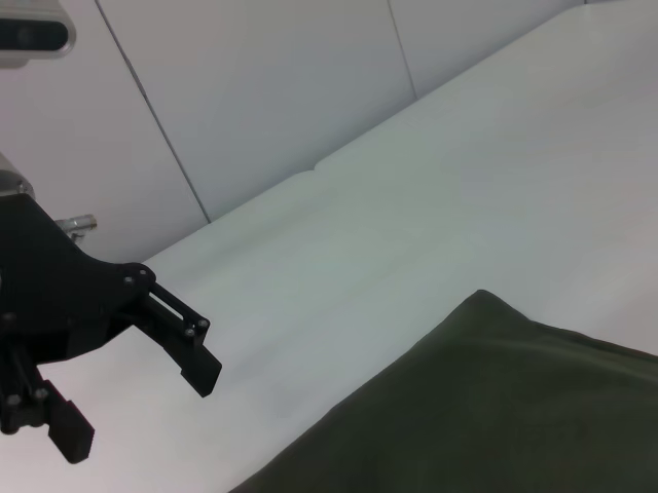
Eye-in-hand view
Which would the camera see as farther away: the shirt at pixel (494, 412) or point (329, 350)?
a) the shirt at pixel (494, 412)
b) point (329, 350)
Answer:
b
